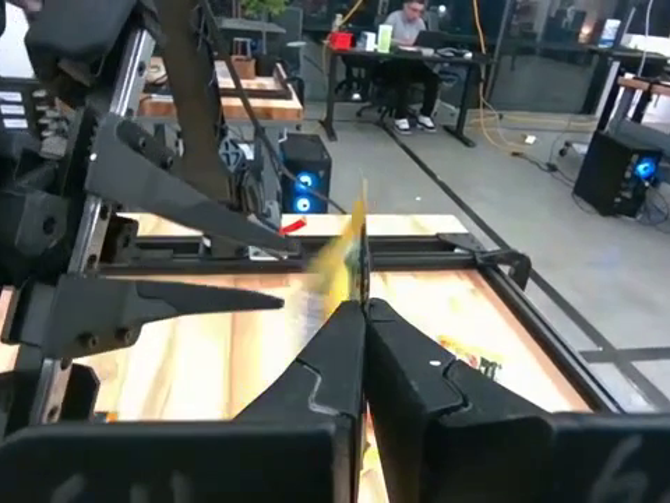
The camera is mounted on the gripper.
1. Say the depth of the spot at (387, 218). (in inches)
Approximately 31.1 in
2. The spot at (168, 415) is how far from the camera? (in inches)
Approximately 15.7 in
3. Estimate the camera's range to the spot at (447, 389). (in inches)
Approximately 2.6 in
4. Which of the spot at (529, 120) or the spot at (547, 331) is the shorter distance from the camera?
The spot at (547, 331)
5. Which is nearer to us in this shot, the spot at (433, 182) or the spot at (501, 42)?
The spot at (433, 182)
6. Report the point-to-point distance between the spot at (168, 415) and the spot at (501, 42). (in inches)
Approximately 197.0 in
